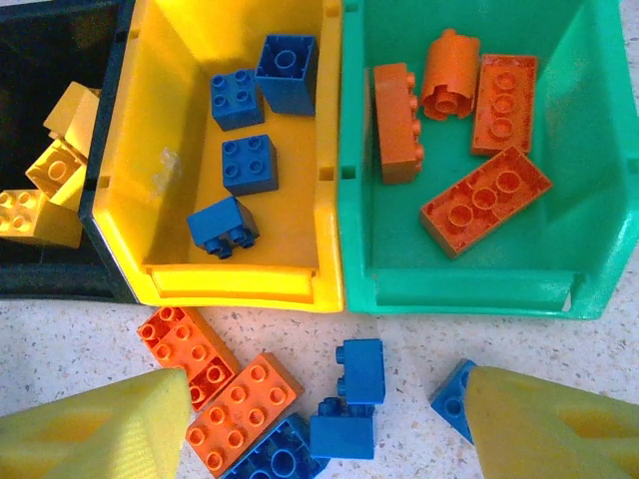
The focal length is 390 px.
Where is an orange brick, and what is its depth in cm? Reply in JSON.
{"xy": [265, 388], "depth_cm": 21.4}
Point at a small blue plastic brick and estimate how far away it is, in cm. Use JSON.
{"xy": [287, 67], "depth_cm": 23.1}
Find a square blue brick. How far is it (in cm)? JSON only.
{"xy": [250, 160], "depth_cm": 24.7}
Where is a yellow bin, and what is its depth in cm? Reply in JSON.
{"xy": [183, 42], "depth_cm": 25.0}
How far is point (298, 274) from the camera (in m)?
0.198
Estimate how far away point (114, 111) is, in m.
0.205
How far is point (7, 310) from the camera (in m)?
0.283
